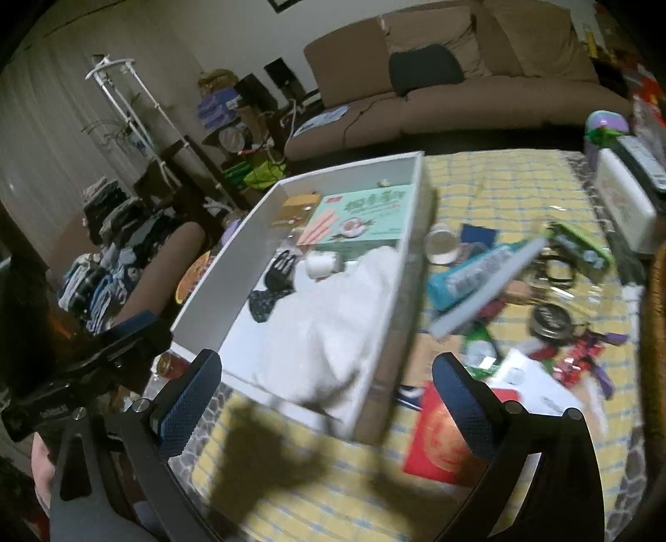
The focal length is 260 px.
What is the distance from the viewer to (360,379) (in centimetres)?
18.3

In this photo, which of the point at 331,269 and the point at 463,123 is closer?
the point at 331,269

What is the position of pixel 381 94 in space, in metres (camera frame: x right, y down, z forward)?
(0.316, -1.057, 1.189)

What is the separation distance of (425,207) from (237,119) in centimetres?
184.0

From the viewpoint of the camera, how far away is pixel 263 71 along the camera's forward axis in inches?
56.79

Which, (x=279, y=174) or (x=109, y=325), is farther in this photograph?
(x=279, y=174)

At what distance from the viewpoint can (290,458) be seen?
9.75 inches

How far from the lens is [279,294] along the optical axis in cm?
41.5

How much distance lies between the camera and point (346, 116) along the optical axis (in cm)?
104.6

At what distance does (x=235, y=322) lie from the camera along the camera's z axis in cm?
43.7

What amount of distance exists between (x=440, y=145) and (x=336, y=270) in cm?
82.1

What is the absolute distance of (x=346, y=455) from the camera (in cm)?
22.8

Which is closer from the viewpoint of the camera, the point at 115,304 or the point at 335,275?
the point at 335,275

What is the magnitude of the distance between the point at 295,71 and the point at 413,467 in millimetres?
2087

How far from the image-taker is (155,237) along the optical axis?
1.00 m

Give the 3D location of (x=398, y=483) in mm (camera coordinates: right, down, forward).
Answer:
(70, 202, 185)

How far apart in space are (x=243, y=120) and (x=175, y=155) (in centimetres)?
58.2
